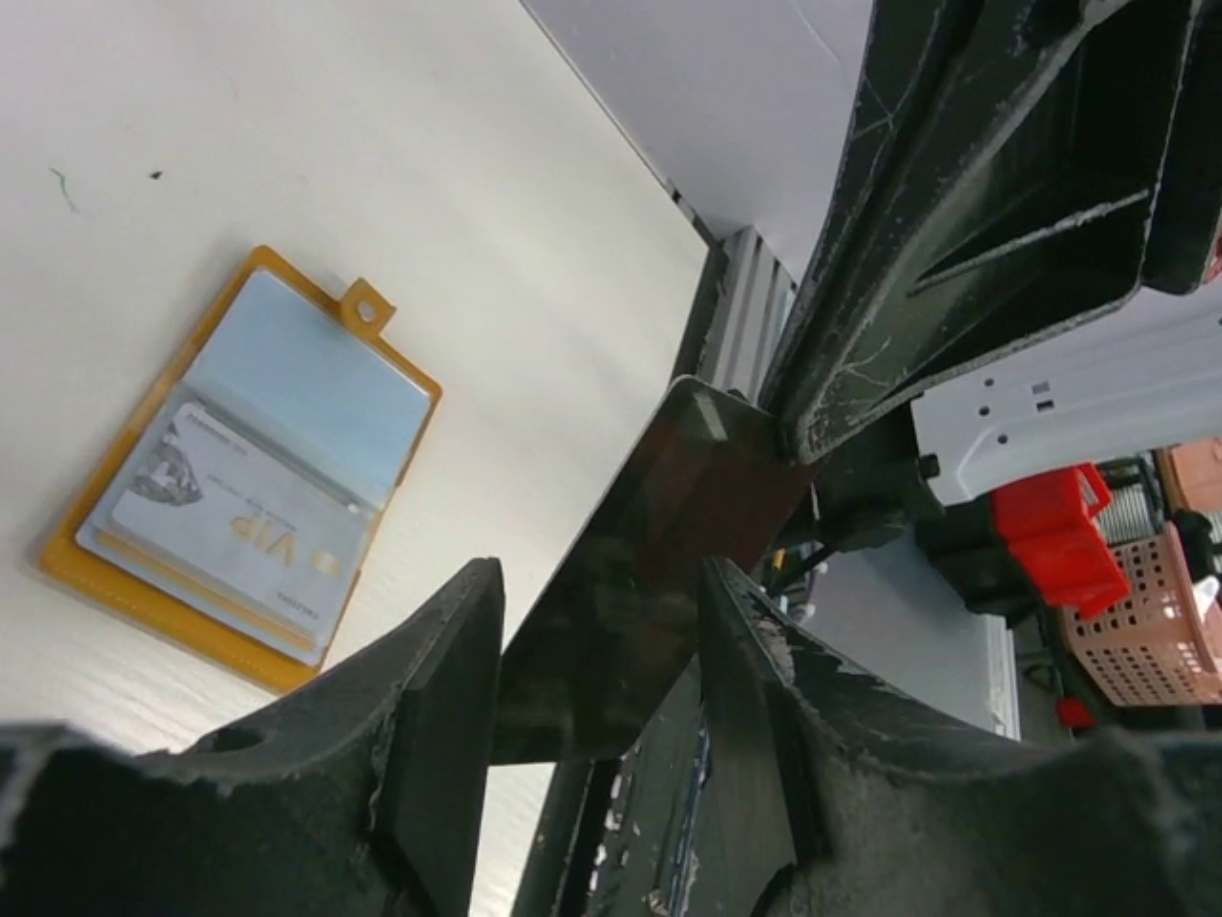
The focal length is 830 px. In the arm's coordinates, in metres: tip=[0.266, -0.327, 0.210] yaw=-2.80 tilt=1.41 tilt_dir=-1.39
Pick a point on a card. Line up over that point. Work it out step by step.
Card: pixel (657, 535)
Where the gripper would land: (598, 564)
Gap right in the image ≈ 0.008 m
Gap up in the image ≈ 0.006 m
Image right, in the arm's axes = (cos(yaw), sin(yaw)) = (cos(-2.80), sin(-2.80)) = (-0.942, -0.335)
Image up, in the arm's axes = (-sin(yaw), cos(yaw)) = (0.335, -0.942)
Move = gap right × image right + gap up × image up = 0.008 × (-0.942, -0.335) + 0.006 × (0.335, -0.942) = (-0.006, -0.008) m
Target = tip + move = (0.266, -0.327) + (-0.006, -0.008) = (0.260, -0.335) m
Distance to move = √((-0.006)² + (-0.008)²) = 0.010 m
Lined up before the move (within 0.02 m)? 0.010 < 0.02, so yes
